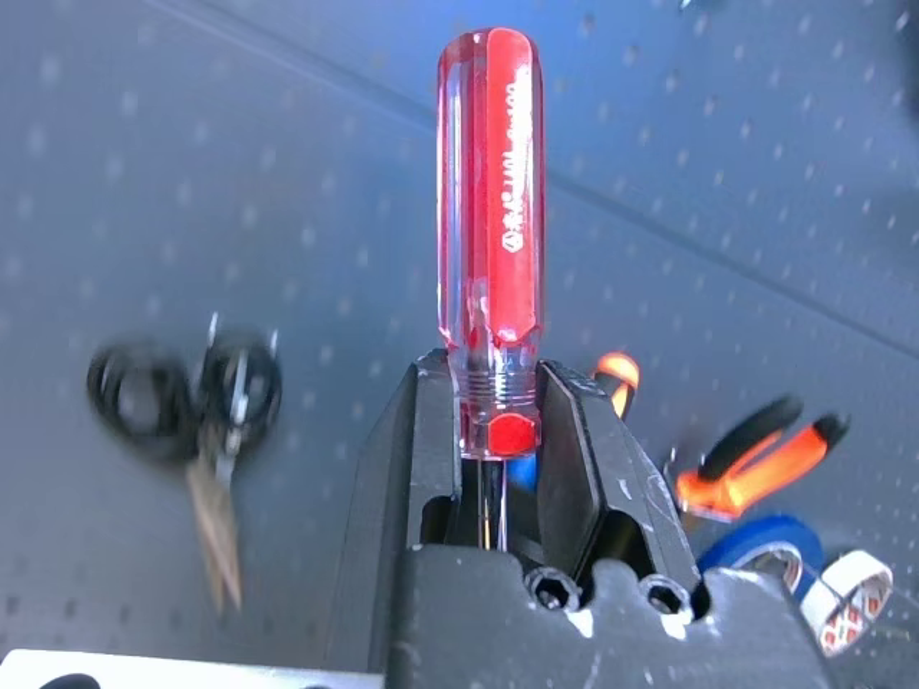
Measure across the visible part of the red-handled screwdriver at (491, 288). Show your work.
True size ≈ 2.1 cm
Opposite edges: (438, 288), (542, 288)
Size in pixels = 542 − 438 = 104 px
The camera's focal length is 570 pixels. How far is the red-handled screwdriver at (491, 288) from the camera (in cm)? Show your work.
Distance from the camera = focal length × true size / size in pixels = 570 × 2.1 / 104 = 11.5 cm
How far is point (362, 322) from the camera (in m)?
0.253
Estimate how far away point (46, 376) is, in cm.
23.0
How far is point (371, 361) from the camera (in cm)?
26.1
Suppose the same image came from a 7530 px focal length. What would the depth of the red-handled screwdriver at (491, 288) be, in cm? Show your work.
Distance from the camera = focal length × true size / size in pixels = 7530 × 2.1 / 104 = 152.0 cm
